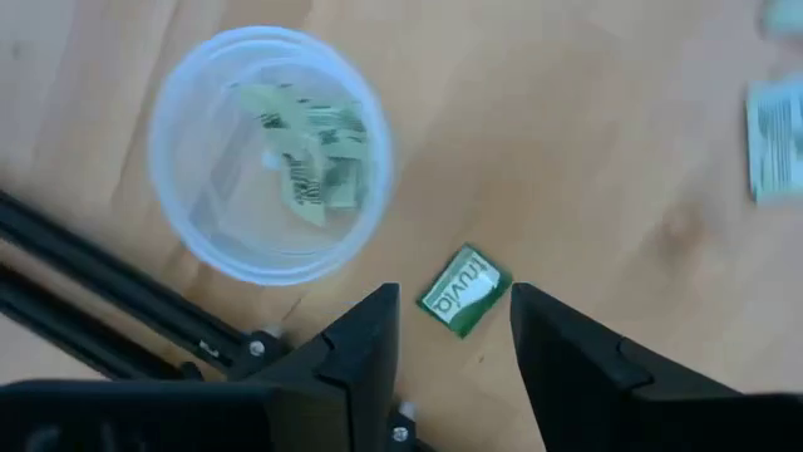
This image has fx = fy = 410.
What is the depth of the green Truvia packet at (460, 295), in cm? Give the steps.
Physical size ≈ 4.9 cm
Opposite edges: (441, 320), (490, 261)
Size in pixels = √((490 - 441)² + (320 - 261)²) = 77 px
Depth = focal length · physical size / size in pixels = 410 · 4.9 / 77 = 26.1 cm
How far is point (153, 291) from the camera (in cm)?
27.7
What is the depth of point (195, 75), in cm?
17.0
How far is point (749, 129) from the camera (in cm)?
21.5
